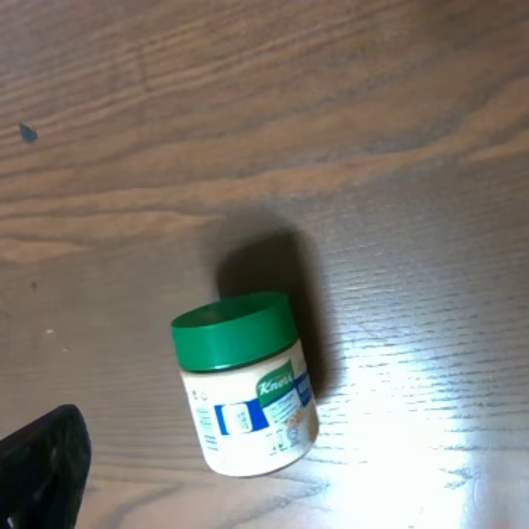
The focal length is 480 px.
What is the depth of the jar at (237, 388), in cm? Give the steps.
Real size ≈ 6.2 cm
Edge pixels: (189, 401), (307, 370)
Size in pixels = √((307 − 189)² + (401 − 370)²) = 122 px
Depth = focal length × real size ÷ size in pixels = 480 × 6.2 ÷ 122 = 24.4 cm
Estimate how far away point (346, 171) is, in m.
0.261
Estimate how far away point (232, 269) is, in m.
0.292
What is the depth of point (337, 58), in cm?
25.0
